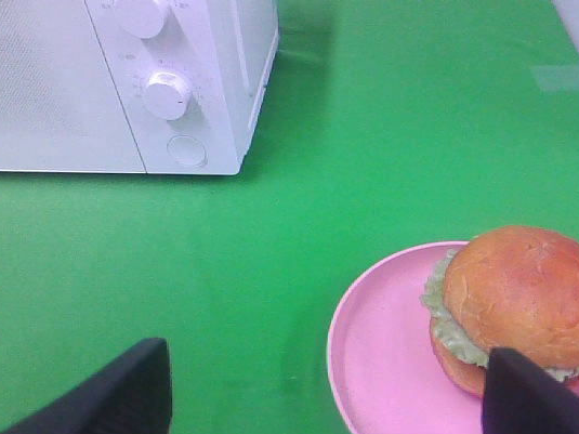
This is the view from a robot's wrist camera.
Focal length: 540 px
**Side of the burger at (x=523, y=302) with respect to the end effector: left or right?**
right

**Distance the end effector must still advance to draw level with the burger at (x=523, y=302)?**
0.188 meters

